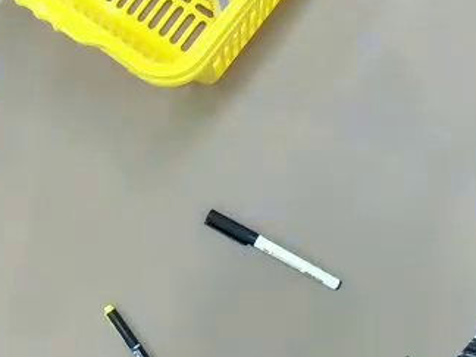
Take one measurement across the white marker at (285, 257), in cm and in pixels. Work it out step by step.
Physical span ~ 13.4 cm
Endpoints: (207, 216), (338, 285)
Span in the image = sqrt((338 - 207)**2 + (285 - 216)**2) = 148 px
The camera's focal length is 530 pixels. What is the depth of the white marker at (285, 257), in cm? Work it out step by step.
Distance from the camera = focal length * physical span / span in the image = 530 * 13.4 / 148 = 48.0 cm
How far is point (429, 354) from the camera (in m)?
0.464
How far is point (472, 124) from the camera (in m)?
0.451
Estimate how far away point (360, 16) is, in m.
0.460
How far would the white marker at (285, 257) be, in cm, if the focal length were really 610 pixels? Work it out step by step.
Distance from the camera = focal length * physical span / span in the image = 610 * 13.4 / 148 = 55.2 cm
